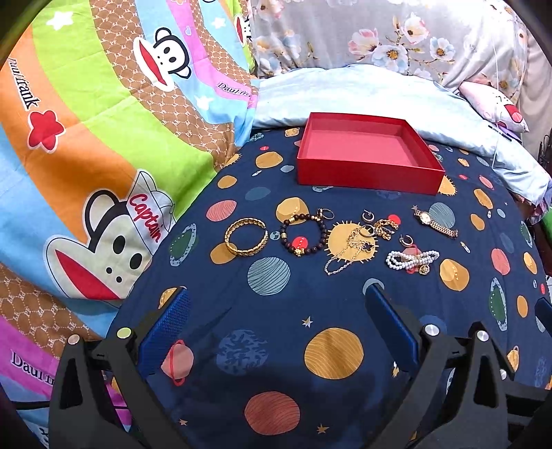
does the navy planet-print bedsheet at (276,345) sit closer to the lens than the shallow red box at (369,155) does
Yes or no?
yes

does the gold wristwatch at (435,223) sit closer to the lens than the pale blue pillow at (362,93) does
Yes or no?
yes

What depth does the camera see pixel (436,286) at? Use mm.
186

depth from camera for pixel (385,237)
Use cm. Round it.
24

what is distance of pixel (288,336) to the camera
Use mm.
182

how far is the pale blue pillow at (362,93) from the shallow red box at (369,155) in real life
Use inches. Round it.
17

